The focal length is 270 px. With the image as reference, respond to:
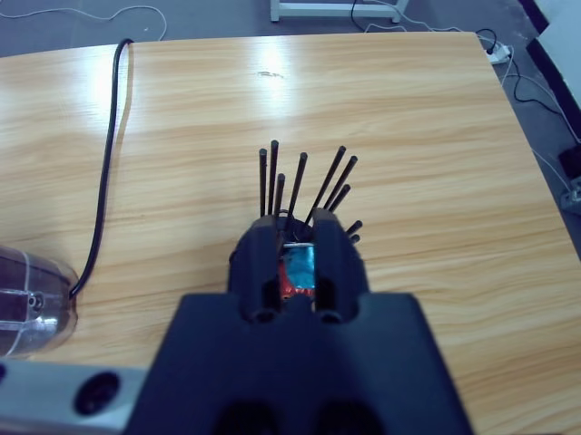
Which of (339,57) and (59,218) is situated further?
(339,57)

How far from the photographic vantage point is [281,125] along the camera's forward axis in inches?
14.64

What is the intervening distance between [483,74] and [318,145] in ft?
1.047

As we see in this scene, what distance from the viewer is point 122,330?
27.7cm

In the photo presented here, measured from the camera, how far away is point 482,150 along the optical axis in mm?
391

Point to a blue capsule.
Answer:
(299, 266)

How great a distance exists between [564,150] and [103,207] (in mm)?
2033

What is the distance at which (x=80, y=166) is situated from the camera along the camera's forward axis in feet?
1.067

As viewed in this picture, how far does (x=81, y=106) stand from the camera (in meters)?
0.350

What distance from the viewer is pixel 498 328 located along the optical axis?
31.6 cm

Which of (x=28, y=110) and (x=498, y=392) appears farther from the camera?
(x=28, y=110)

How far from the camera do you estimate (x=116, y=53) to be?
36.5cm

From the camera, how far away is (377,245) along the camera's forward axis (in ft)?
1.092

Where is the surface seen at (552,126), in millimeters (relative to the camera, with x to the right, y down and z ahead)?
(1413, -580, 1458)

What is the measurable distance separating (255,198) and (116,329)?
20.5 cm

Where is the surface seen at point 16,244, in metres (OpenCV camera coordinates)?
(-0.314, 0.015, 0.292)

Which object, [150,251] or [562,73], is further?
[562,73]

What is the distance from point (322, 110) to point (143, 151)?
24.6 cm
